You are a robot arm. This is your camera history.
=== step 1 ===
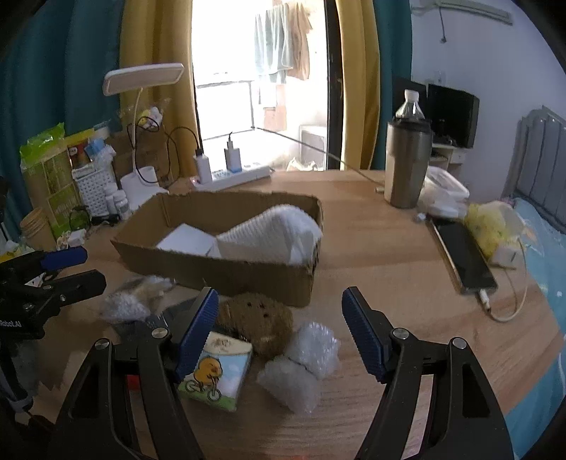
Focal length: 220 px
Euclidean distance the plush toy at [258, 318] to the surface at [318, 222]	12 centimetres
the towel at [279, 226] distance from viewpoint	18 centimetres
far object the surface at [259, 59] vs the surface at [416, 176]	the surface at [259, 59]
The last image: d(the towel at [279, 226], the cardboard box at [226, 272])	7 centimetres
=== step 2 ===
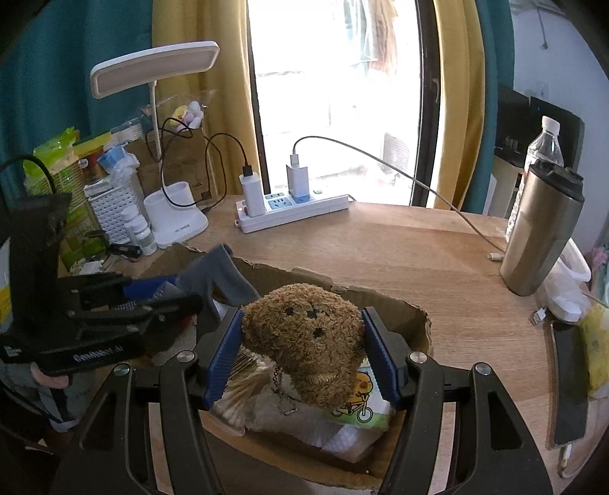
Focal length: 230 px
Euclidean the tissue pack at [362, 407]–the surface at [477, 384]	9 centimetres
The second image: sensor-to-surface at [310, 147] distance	189 centimetres
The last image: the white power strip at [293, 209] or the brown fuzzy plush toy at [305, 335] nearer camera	the brown fuzzy plush toy
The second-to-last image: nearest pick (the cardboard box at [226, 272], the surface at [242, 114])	the cardboard box at [226, 272]
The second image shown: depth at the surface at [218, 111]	44 centimetres
